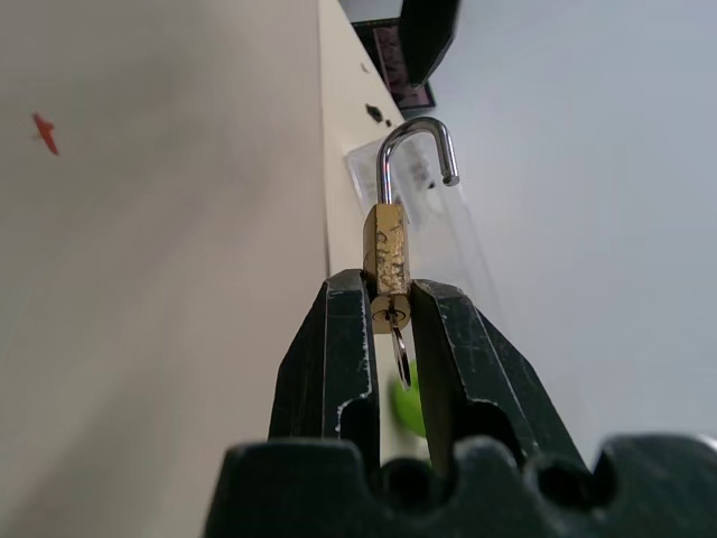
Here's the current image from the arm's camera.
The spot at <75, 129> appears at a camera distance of 15.7cm.
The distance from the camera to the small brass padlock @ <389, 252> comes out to 10.3cm.
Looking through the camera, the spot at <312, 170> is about 35.4cm away.
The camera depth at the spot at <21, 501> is 10.8cm.
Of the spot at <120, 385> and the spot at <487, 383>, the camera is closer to the spot at <487, 383>.
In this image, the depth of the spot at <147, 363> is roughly 15.3cm.
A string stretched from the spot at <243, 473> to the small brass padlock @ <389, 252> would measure 6.1cm.
